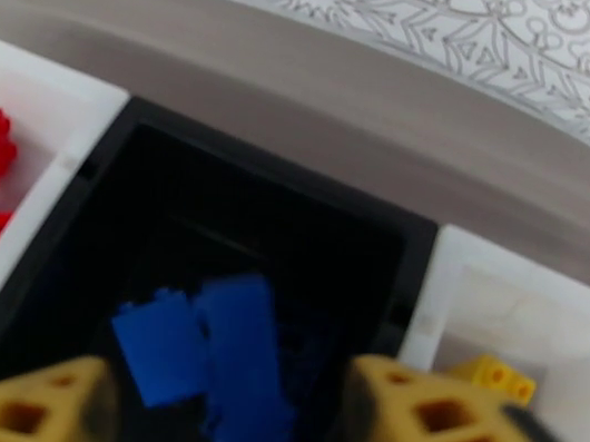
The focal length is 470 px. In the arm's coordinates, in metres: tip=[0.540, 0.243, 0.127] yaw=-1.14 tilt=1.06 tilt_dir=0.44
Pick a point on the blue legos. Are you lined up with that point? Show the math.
Blue legos: pixel (212, 356)
Spot straight below the gripper: (245, 400)
Error right in the image ≈ -0.013 m
Error up in the image ≈ 0.018 m
Image right, in the arm's axes = (cos(yaw), sin(yaw)) = (cos(-1.14), sin(-1.14)) = (0.418, -0.909)
Image up, in the arm's axes = (-sin(yaw), cos(yaw)) = (0.909, 0.418)
Move = error right · image right + error up · image up = -0.013 · (0.418, -0.909) + 0.018 · (0.909, 0.418) = (0.011, 0.019) m
Target = tip + move = (0.540, 0.243) + (0.011, 0.019) = (0.551, 0.262) m
Distance to move = √(0.011² + 0.019²) = 0.022 m
Lined up (within 0.02 m)? 0.022 ≥ 0.02, so no
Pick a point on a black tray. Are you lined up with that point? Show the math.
Black tray: pixel (273, 164)
Spot straight below the gripper: (245, 400)
Error right in the image ≈ 0.010 m
Error up in the image ≈ 0.074 m
Image right, in the arm's axes = (cos(yaw), sin(yaw)) = (cos(-1.14), sin(-1.14)) = (0.418, -0.909)
Image up, in the arm's axes = (-sin(yaw), cos(yaw)) = (0.909, 0.418)
Move = error right · image right + error up · image up = 0.010 · (0.418, -0.909) + 0.074 · (0.909, 0.418) = (0.071, 0.022) m
Target = tip + move = (0.540, 0.243) + (0.071, 0.022) = (0.611, 0.265) m
Distance to move = √(0.071² + 0.022²) = 0.074 m
Lined up (within 0.02 m)? 0.074 ≥ 0.02, so no
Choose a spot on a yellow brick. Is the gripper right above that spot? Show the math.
Yellow brick: pixel (493, 375)
Spot straight below the gripper: (245, 400)
Error right in the image ≈ 0.102 m
Error up in the image ≈ -0.002 m
Image right, in the arm's axes = (cos(yaw), sin(yaw)) = (cos(-1.14), sin(-1.14)) = (0.418, -0.909)
Image up, in the arm's axes = (-sin(yaw), cos(yaw)) = (0.909, 0.418)
Move = error right · image right + error up · image up = 0.102 · (0.418, -0.909) + (-0.002) · (0.909, 0.418) = (0.041, -0.094) m
Target = tip + move = (0.540, 0.243) + (0.041, -0.094) = (0.581, 0.149) m
Distance to move = √(0.041² + (-0.094)²) = 0.103 m
Lined up (within 0.02 m)? 0.103 ≥ 0.02, so no
